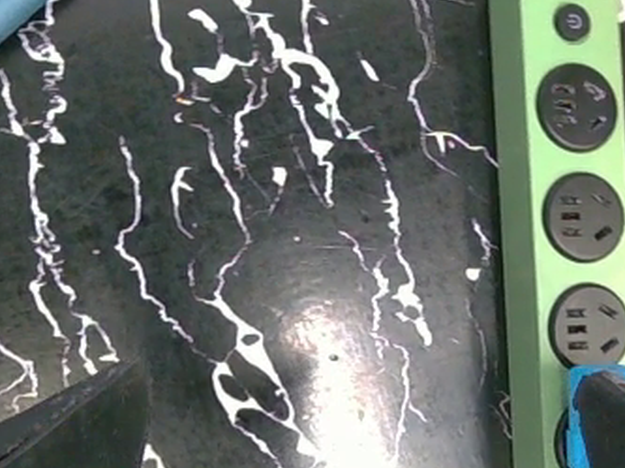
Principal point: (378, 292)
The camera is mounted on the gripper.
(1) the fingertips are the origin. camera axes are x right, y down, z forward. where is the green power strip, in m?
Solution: (0.073, -0.135, 0.148)
